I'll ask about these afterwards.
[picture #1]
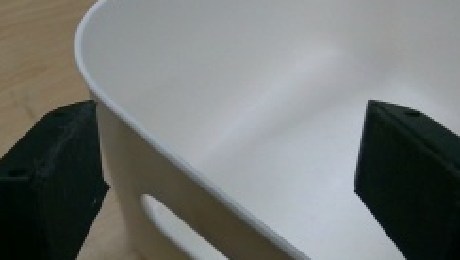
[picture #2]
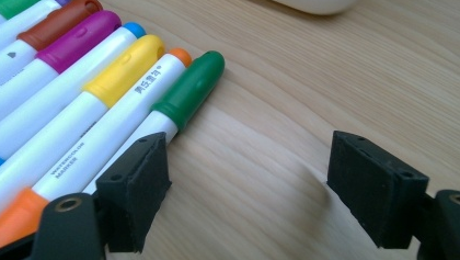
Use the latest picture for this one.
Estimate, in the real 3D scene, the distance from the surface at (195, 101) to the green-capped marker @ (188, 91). 6 millimetres
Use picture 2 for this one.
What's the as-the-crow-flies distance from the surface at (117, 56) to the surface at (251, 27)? 85 millimetres
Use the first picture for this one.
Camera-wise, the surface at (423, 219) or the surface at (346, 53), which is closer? the surface at (423, 219)
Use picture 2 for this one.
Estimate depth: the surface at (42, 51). 114 millimetres
